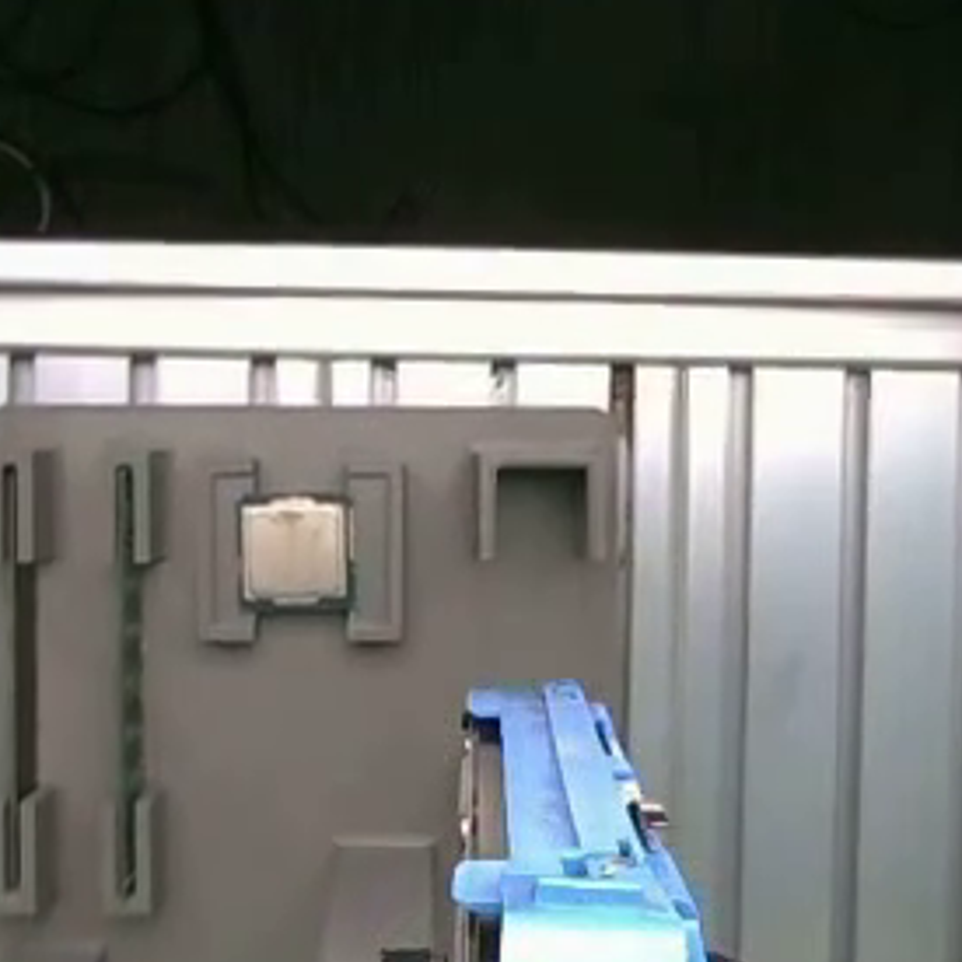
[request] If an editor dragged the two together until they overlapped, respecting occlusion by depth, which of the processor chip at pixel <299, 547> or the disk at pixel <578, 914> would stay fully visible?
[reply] the disk
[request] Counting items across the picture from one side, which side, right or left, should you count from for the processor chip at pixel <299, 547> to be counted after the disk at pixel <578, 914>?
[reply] right
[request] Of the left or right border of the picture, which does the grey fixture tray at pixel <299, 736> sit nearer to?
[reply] left
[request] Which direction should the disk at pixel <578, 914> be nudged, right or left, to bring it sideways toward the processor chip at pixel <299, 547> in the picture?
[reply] left
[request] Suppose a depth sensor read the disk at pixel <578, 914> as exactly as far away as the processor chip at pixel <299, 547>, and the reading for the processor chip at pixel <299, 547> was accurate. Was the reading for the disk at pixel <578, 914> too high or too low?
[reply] too high
